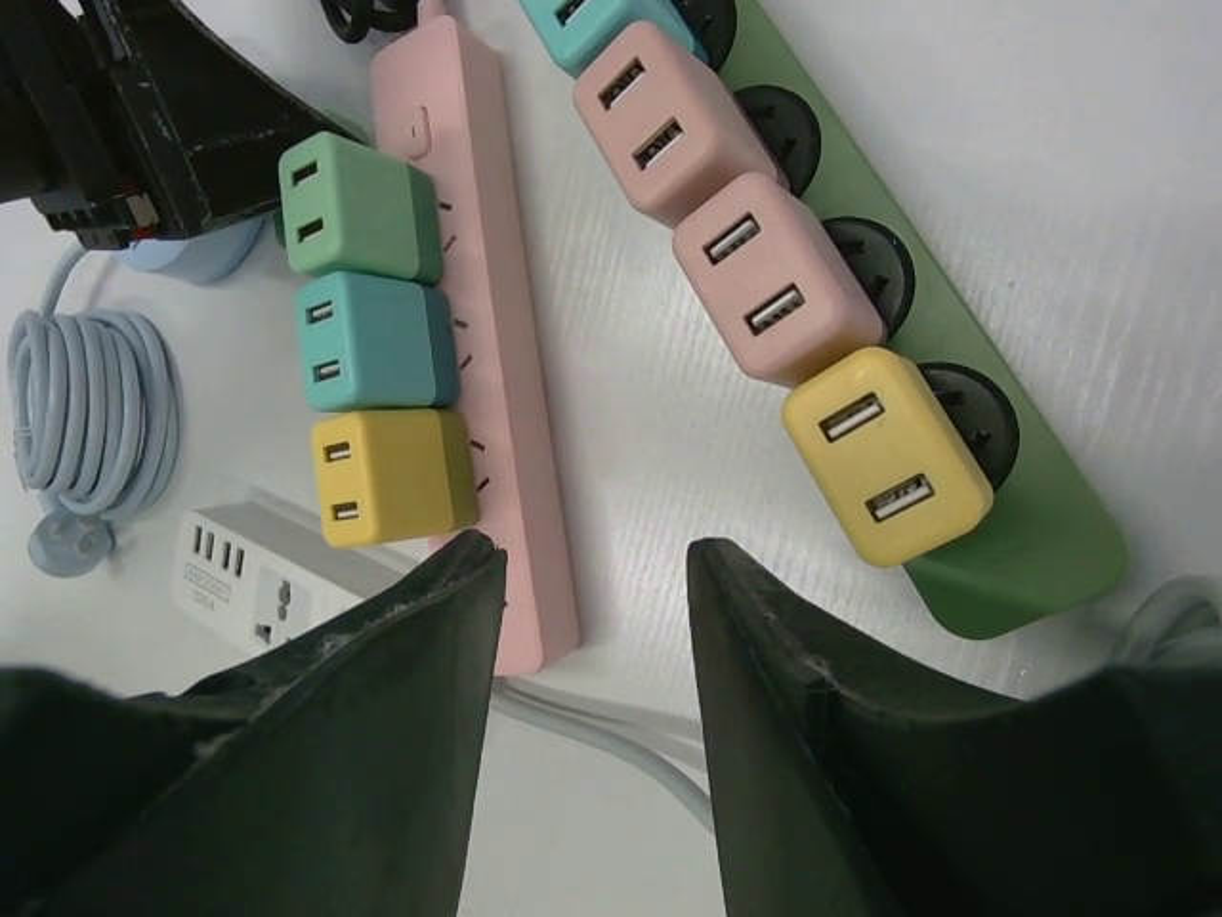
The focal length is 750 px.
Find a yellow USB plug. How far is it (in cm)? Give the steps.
Location: (905, 488)
Endpoints: (833, 367), (939, 544)
Size in pixels = √((939 − 833)² + (544 − 367)²) = 206 px
Actual size ≈ 3.9 cm
Distance = focal length × actual size ÷ size in pixels = 750 × 3.9 ÷ 206 = 14.2 cm
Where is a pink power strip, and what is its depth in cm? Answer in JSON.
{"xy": [440, 86], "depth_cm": 25.8}
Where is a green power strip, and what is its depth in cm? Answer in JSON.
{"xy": [1045, 553], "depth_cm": 17.0}
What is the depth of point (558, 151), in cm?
26.7
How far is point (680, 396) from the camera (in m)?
0.25
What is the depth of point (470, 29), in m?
0.28
